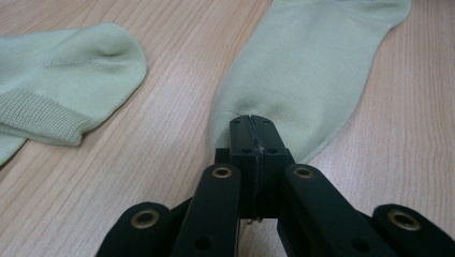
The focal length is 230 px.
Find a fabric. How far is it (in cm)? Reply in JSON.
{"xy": [301, 70], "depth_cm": 13.8}
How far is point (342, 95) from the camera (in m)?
0.129
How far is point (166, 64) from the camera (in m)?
0.139
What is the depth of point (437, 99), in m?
0.132
